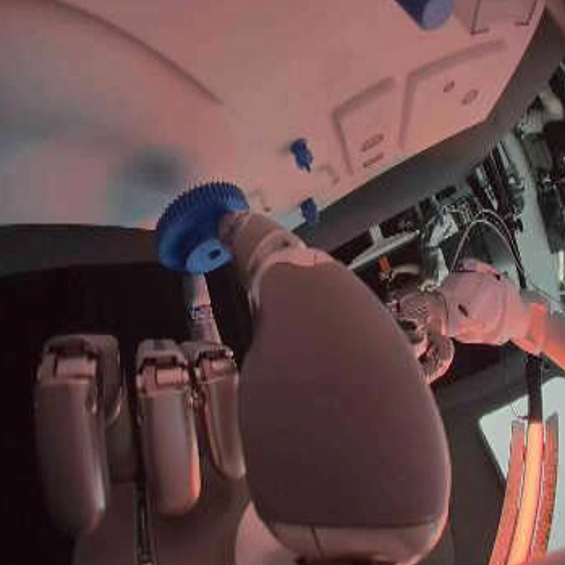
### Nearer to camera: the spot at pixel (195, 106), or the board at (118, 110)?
Weighing the spot at pixel (195, 106) against the board at (118, 110) for camera distance, the nearer is the board at (118, 110).

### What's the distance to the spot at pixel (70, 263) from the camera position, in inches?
The spot at pixel (70, 263) has a depth from the camera of 5.4 in.

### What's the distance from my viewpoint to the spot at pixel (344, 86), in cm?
Measured from the camera, the spot at pixel (344, 86) is 12.7 cm away.

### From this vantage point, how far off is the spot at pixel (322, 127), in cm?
In this image, the depth of the spot at pixel (322, 127) is roughly 15.9 cm.

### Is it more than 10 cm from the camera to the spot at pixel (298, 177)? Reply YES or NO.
YES

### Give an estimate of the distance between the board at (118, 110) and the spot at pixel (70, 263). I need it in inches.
The distance of the board at (118, 110) from the spot at pixel (70, 263) is about 5.6 in.

